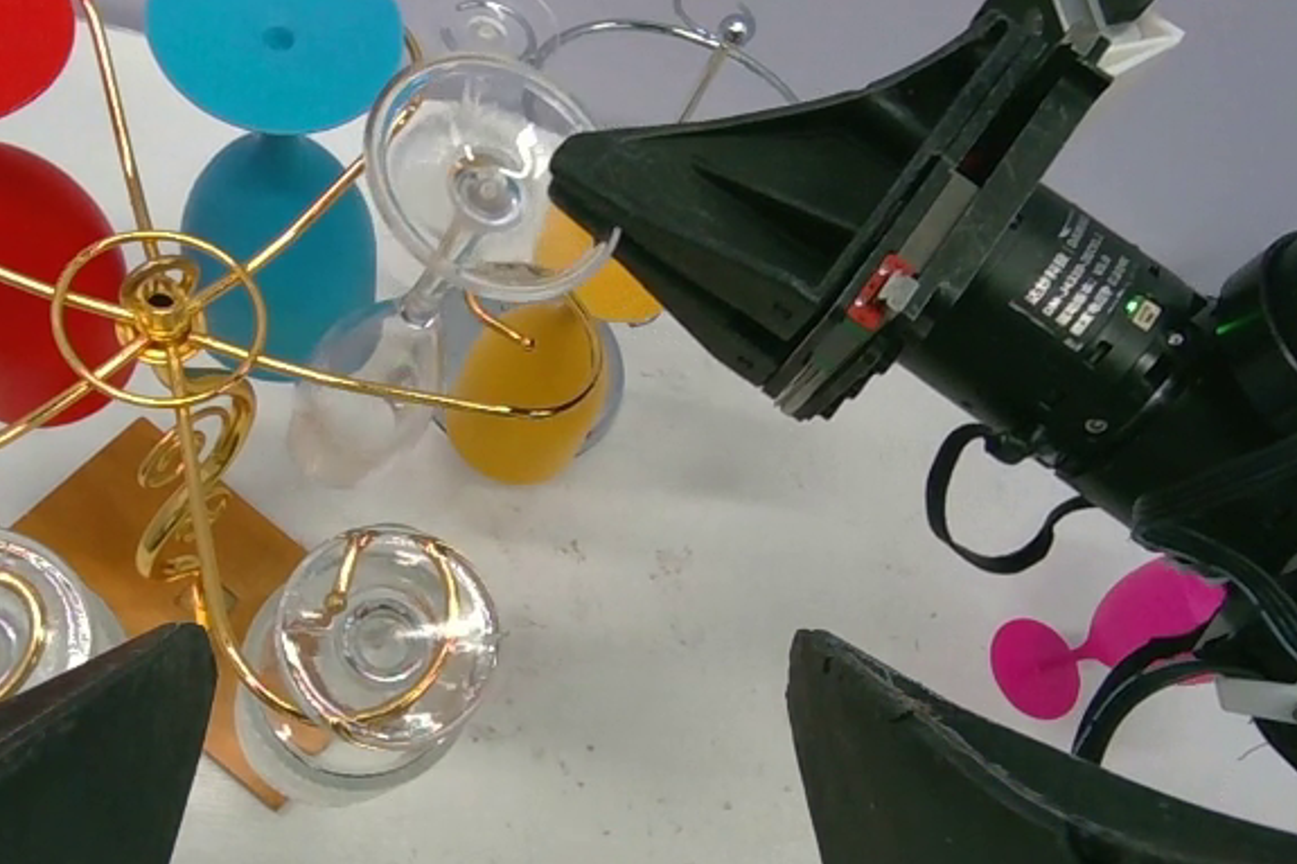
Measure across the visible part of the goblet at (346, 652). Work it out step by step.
Real span ≈ 6.2 cm
Edges: (279, 593), (450, 745)
Span in pixels = √((450 − 279)² + (745 − 593)²) = 229 px
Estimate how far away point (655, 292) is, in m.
0.268
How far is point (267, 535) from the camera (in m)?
0.574
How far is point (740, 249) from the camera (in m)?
0.241
